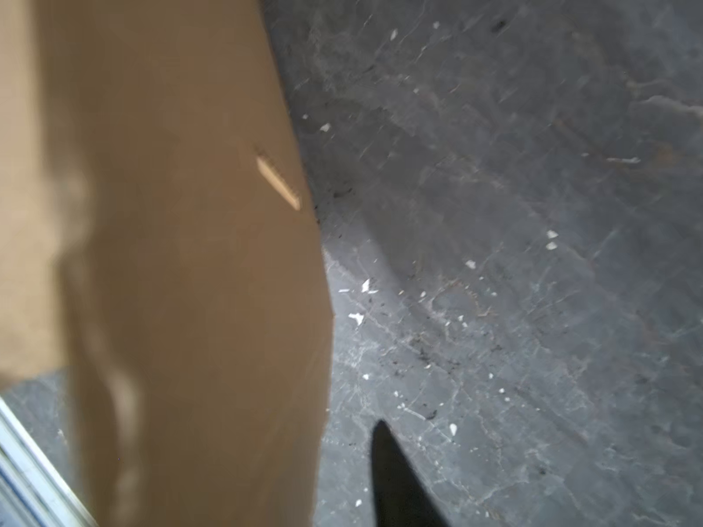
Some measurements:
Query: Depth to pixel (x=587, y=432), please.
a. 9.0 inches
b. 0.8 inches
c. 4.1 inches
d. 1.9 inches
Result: a. 9.0 inches
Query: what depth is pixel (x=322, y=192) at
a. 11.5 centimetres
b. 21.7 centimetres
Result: b. 21.7 centimetres
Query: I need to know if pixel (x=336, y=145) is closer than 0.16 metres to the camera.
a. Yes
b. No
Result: b. No
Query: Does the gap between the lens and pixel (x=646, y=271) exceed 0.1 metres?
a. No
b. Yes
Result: b. Yes
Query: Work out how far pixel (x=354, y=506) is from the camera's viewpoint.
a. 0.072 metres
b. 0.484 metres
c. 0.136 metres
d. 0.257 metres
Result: d. 0.257 metres
